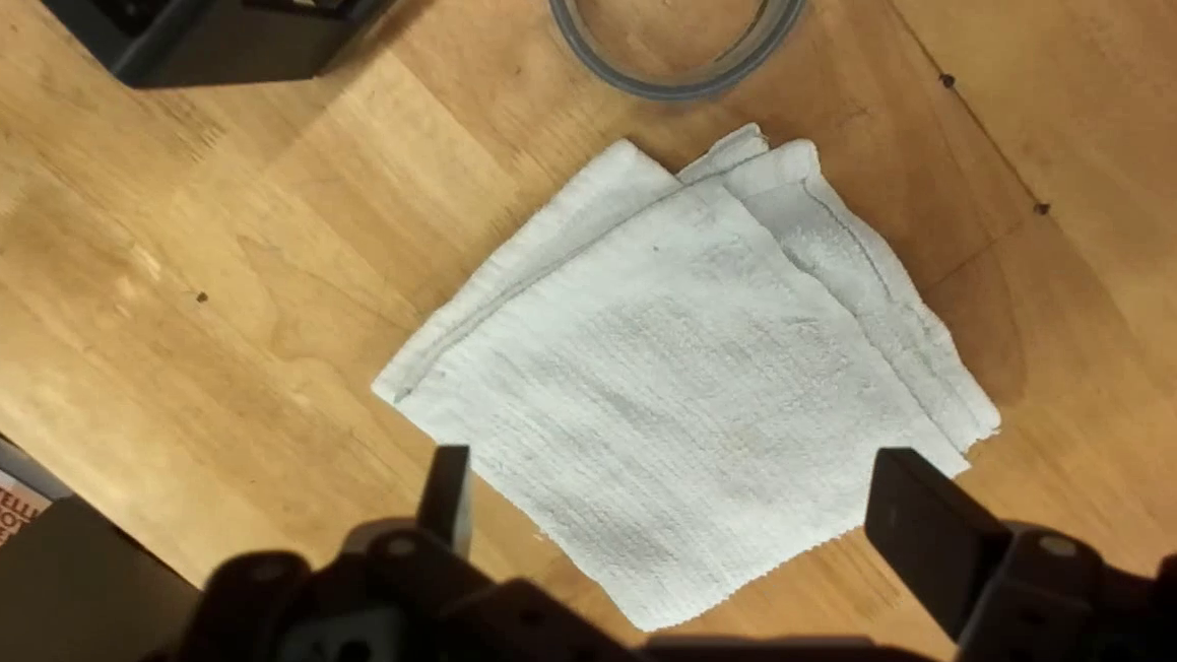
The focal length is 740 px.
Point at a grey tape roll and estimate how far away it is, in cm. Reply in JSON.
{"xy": [716, 77], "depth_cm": 27.6}
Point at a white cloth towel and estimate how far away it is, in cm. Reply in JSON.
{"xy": [675, 363], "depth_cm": 34.9}
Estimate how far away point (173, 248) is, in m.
0.358
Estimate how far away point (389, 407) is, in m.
0.381
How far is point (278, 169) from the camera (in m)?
0.337
